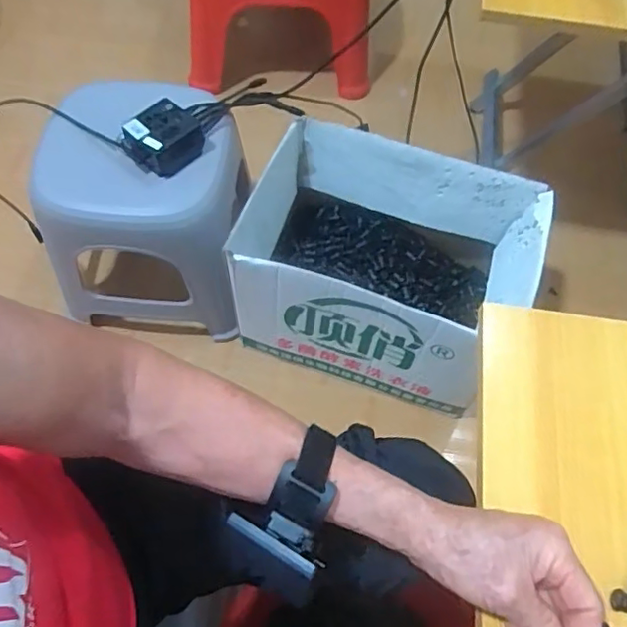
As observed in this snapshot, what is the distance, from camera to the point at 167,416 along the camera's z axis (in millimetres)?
345

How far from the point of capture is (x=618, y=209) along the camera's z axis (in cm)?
117.3

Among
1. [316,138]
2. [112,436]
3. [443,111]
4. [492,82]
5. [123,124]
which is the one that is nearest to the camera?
[112,436]

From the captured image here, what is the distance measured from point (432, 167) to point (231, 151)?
29.6cm

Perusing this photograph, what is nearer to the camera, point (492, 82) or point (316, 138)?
point (316, 138)

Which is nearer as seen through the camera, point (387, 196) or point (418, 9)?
point (387, 196)

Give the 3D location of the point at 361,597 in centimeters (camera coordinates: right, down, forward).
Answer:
(6.5, 38.2, 77.4)

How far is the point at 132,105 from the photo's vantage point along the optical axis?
2.544 ft

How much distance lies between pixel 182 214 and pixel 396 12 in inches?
31.52

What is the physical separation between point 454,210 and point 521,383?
512 millimetres

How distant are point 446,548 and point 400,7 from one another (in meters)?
1.215

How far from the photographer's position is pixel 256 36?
149.8 cm

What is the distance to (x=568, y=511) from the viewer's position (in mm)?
403

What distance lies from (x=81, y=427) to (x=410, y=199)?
701 millimetres

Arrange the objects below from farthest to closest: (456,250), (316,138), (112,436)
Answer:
(456,250) → (316,138) → (112,436)

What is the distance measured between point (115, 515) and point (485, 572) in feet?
0.911

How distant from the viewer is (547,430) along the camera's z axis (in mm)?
431

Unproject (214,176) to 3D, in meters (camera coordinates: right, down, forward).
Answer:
(-0.138, -0.191, 0.805)

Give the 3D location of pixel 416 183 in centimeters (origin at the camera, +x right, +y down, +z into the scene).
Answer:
(15.9, -20.0, 88.8)

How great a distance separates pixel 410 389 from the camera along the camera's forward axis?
0.898 m

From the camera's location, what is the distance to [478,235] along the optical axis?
3.008ft

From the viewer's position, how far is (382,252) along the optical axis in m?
0.953

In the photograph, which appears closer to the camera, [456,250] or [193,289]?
[193,289]
